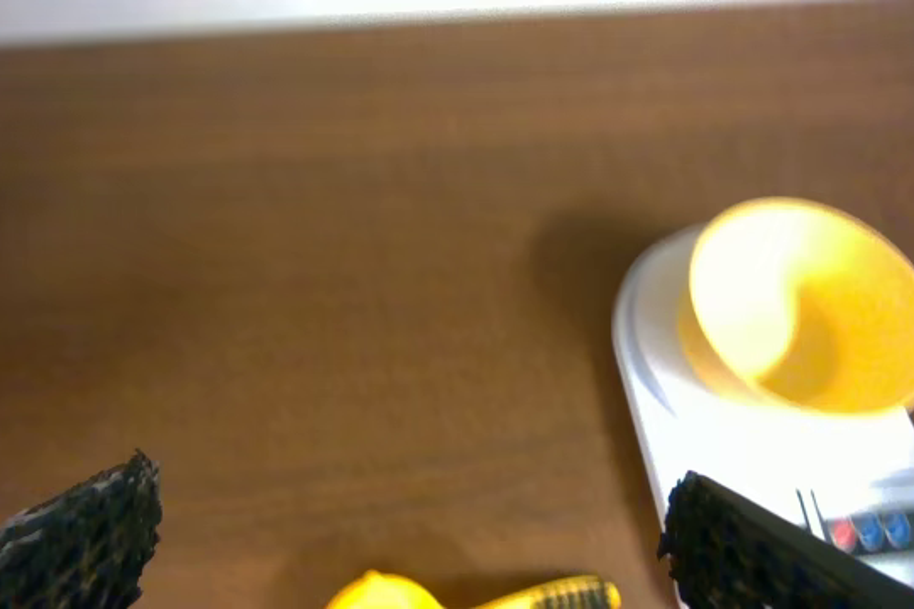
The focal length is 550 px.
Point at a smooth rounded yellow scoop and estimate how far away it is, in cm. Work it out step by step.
Position in the image: (811, 322)
Edge pixels: (801, 406), (829, 207)
Span in the image = sqrt((829 - 801)^2 + (406 - 207)^2) = 201 px
Physical span: about 10.8 cm
Depth = focal length * physical span / span in the image = 550 * 10.8 / 201 = 29.6 cm
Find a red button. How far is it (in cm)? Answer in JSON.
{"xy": [840, 530], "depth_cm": 28.4}
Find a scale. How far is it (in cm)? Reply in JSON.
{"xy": [833, 471], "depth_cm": 29.4}
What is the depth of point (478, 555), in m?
0.295
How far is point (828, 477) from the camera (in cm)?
29.3
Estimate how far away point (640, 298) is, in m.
0.329
